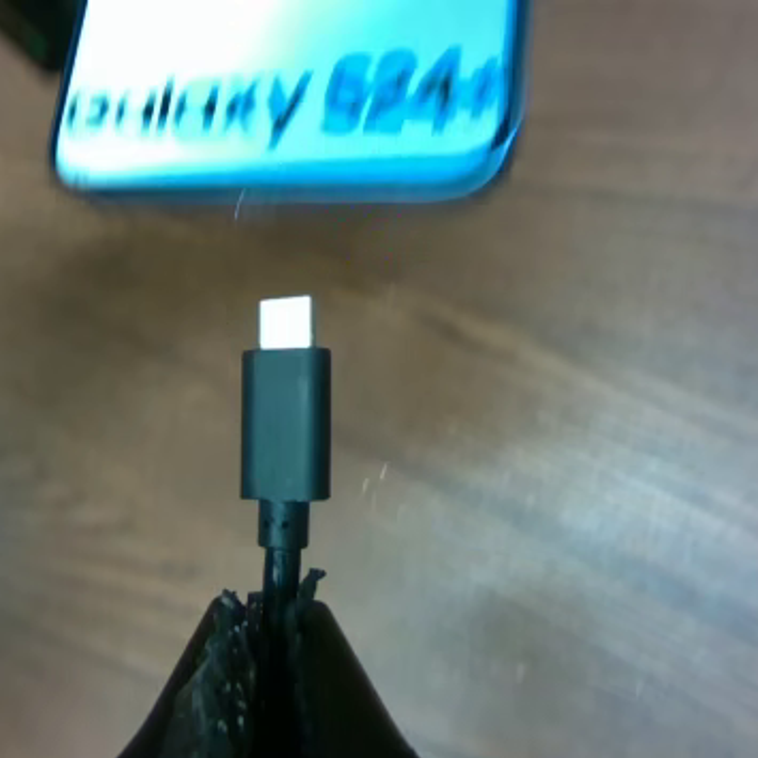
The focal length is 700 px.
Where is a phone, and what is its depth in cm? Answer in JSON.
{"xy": [240, 99], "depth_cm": 10.4}
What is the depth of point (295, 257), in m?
0.368
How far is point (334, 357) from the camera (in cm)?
34.2
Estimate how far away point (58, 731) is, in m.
0.333
